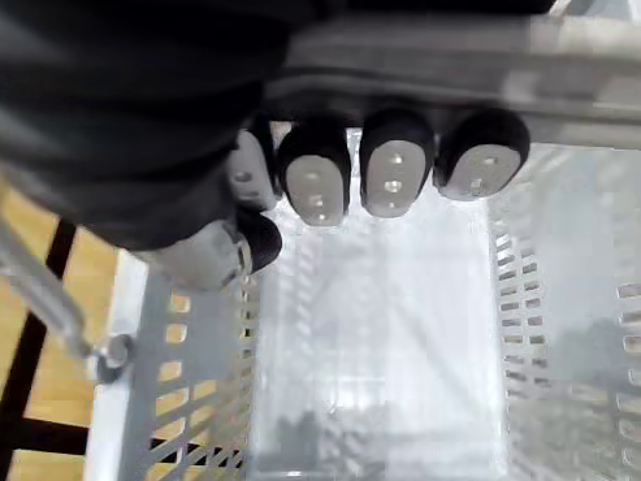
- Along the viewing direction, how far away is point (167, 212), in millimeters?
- About 67 mm.
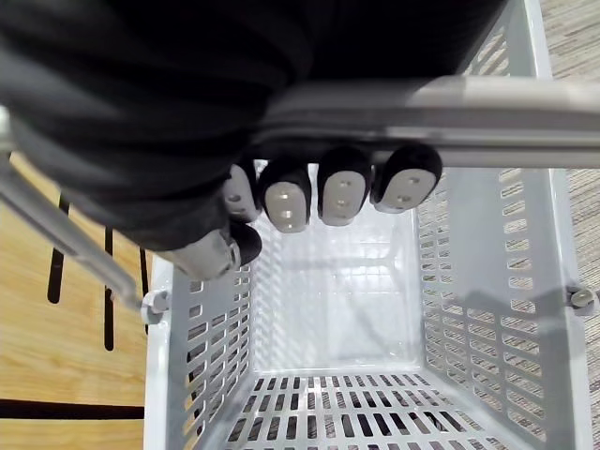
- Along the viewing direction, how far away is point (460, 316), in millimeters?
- About 267 mm.
